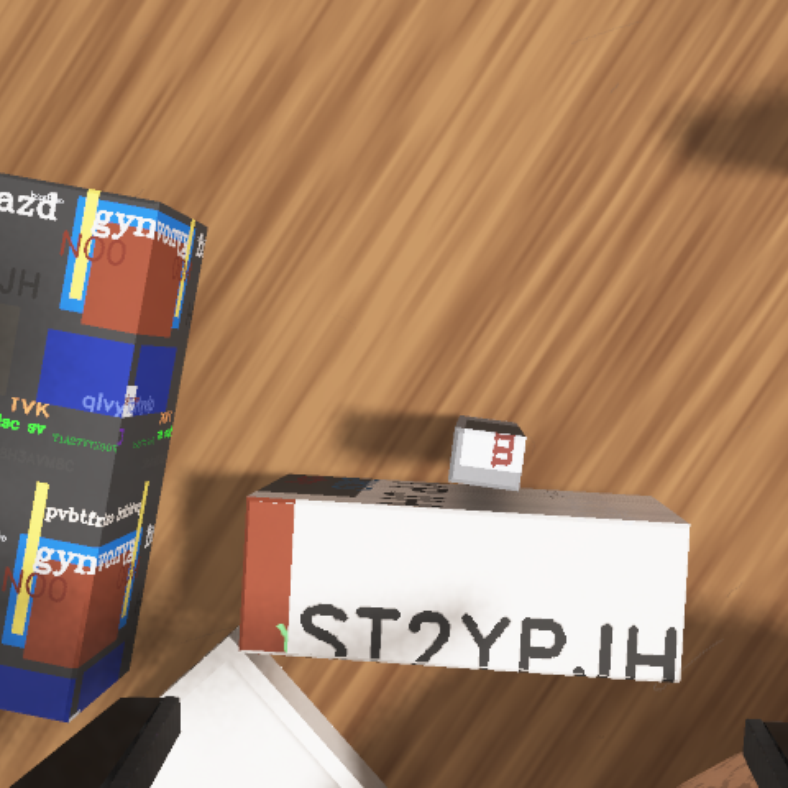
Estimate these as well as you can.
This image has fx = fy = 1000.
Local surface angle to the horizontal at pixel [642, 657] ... 0°
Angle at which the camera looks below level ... 85°
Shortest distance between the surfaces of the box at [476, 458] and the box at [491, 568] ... 0.005 meters
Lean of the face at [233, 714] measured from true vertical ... 90°
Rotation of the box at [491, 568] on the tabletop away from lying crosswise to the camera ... 3°
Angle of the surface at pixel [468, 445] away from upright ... 90°
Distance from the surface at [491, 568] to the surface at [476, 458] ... 0.023 meters
